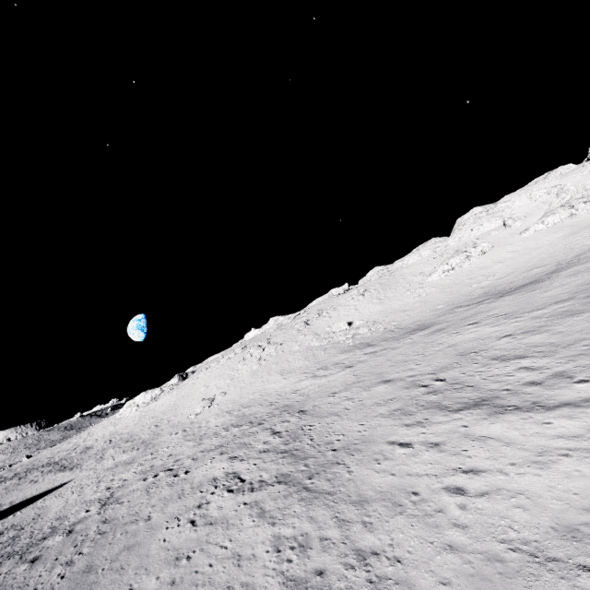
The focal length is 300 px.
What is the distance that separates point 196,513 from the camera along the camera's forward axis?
14.1 meters

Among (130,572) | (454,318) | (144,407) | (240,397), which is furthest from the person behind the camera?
(144,407)

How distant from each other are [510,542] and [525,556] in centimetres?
46

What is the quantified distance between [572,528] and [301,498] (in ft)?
28.5

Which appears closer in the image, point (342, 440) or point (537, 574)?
point (537, 574)

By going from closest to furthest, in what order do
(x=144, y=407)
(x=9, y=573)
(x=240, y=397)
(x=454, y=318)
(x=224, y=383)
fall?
(x=9, y=573) < (x=454, y=318) < (x=240, y=397) < (x=224, y=383) < (x=144, y=407)

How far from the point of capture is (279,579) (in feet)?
29.3

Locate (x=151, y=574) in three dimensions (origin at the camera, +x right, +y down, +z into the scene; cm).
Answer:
(-533, 1040, 1097)

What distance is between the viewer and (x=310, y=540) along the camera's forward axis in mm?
9969

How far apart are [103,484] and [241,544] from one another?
2208 cm

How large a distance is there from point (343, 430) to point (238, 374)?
29.6 m

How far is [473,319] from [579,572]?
22577mm

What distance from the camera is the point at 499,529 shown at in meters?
8.00

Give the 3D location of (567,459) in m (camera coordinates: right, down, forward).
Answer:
(8.51, 5.14, 9.21)

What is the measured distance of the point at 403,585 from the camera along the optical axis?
24.6ft

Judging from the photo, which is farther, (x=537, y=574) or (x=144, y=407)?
(x=144, y=407)

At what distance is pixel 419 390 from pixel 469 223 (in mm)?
58585

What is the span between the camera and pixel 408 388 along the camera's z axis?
60.0 ft

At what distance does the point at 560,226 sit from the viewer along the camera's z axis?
43.8 m

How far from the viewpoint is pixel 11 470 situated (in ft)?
161

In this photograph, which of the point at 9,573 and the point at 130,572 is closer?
the point at 130,572

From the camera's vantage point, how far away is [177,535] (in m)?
12.9

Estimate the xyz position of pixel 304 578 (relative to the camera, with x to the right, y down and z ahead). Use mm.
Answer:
(285, 8348, 8688)
